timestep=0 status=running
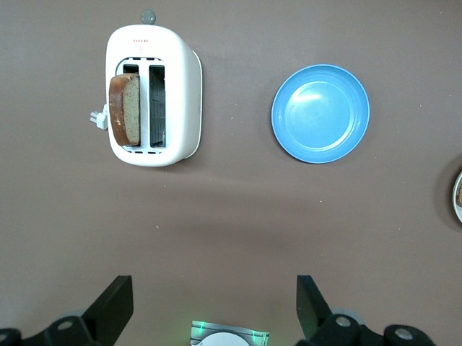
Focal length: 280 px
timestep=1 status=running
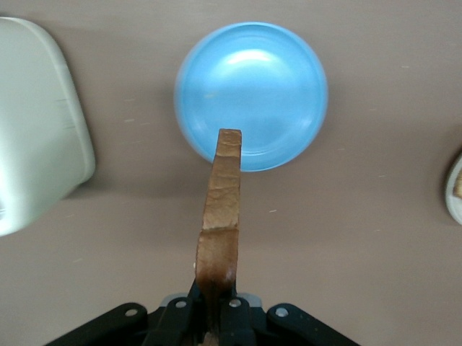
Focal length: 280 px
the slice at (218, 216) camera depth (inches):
5.7
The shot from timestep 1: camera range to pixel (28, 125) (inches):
11.8
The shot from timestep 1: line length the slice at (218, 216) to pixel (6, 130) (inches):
10.3
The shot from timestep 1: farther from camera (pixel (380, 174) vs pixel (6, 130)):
pixel (380, 174)
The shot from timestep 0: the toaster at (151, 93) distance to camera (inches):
17.7
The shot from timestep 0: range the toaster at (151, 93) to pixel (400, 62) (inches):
19.4
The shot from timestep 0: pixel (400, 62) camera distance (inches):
22.1
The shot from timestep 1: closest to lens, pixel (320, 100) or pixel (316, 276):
pixel (320, 100)
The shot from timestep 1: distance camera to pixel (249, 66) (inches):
14.6
